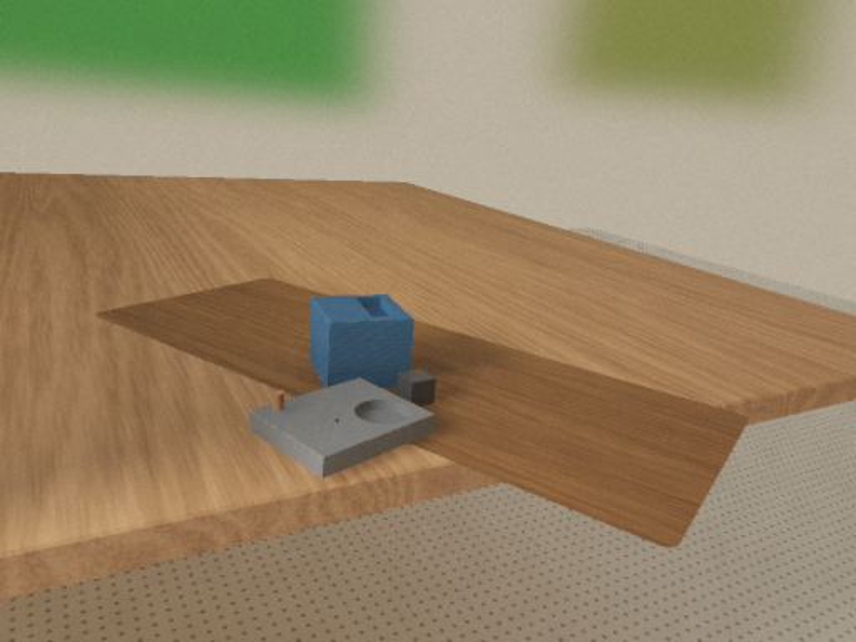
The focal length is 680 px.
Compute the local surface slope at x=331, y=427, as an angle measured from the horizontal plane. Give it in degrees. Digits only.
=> 0
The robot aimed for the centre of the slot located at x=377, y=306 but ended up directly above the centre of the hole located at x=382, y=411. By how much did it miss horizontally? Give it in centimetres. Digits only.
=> 11.9
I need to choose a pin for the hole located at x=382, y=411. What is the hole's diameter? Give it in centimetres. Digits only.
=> 4.3
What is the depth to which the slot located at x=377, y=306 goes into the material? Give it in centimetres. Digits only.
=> 1.0
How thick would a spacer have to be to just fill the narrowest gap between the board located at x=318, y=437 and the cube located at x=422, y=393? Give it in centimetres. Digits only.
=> 1.6
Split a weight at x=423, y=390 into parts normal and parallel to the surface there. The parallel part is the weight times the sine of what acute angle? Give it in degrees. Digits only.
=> 89
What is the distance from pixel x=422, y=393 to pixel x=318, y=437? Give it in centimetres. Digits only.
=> 12.1
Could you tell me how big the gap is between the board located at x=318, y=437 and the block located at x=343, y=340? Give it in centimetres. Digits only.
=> 1.0
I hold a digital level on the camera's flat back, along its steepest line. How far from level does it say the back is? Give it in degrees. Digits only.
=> 72
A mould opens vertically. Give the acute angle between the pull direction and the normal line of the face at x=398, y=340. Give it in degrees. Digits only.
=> 90
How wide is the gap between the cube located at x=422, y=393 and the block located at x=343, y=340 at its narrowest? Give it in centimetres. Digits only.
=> 1.7
